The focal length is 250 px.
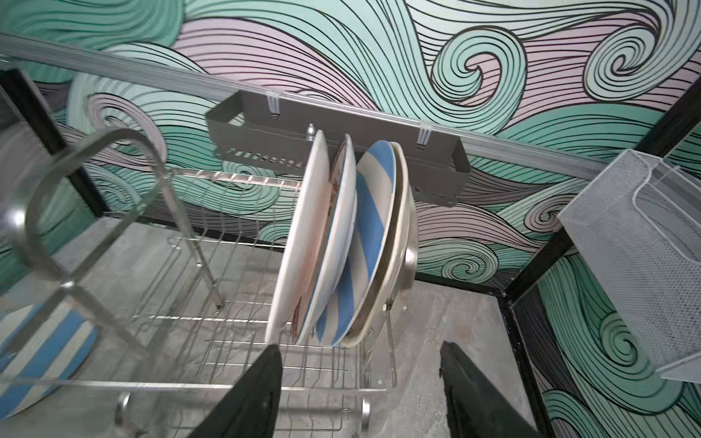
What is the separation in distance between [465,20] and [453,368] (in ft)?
1.457

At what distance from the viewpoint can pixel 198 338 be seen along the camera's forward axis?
50.4 centimetres

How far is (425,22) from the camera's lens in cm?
37.4

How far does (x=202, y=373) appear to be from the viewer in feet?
1.517

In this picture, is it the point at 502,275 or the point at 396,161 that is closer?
the point at 396,161

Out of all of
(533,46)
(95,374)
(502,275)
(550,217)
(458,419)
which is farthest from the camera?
(502,275)

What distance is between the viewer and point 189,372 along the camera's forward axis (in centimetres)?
46.1

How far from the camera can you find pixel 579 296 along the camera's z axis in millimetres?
526

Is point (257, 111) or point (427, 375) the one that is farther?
point (427, 375)

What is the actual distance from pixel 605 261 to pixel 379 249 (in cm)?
43.4

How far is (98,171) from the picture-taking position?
25.07 inches

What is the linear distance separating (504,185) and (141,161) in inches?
33.55

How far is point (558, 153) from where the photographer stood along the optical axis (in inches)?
17.48

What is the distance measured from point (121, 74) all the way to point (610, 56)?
83.1cm

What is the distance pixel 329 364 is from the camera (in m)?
0.505

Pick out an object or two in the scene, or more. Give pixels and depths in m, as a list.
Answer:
- racked plates [341, 234]: 0.176 m

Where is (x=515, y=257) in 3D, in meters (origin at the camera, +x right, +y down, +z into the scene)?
(0.409, 0.105, 0.652)

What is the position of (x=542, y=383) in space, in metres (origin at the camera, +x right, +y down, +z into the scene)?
(0.423, 0.368, 0.574)
